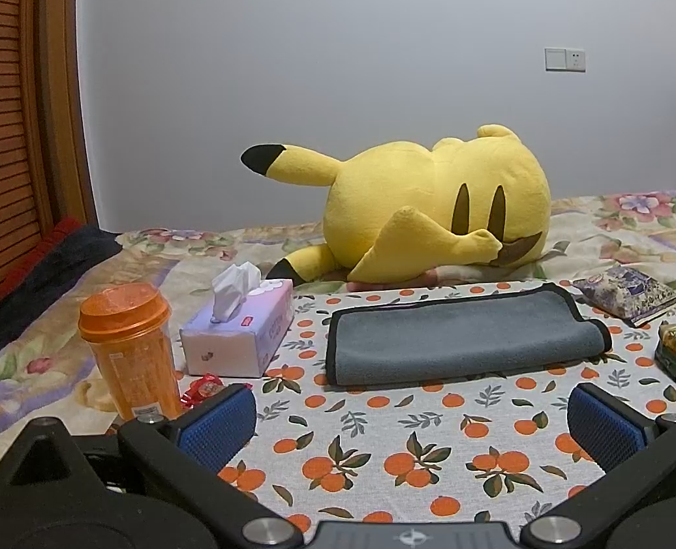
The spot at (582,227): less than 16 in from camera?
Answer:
no
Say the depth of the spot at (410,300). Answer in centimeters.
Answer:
Close to 66.3 cm.
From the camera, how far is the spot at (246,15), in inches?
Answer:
64.6 in or so.
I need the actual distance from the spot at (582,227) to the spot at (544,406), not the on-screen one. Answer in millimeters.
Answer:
The distance is about 676 mm.
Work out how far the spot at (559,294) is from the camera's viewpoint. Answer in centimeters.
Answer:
Estimated at 57.8 cm.
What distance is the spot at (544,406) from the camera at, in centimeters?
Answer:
Roughly 39.5 cm from the viewpoint.
